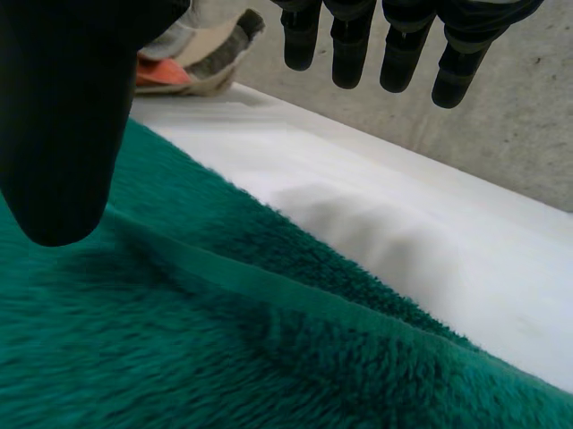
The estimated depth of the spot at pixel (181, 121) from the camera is 38.7 cm.
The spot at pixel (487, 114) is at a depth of 46.0 cm.
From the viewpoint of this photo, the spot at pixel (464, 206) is 34.0 cm away.
